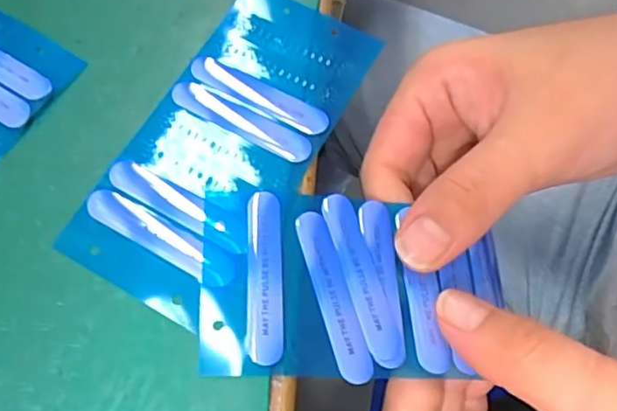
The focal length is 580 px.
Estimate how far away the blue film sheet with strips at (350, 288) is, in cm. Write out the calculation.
Opposite edges: (201, 287), (501, 305)
True size ≈ 8.9 cm
Size in pixels = √((501 − 201)² + (305 − 287)²) = 301 px
Distance from the camera = focal length × true size ÷ size in pixels = 580 × 8.9 ÷ 301 = 17.1 cm
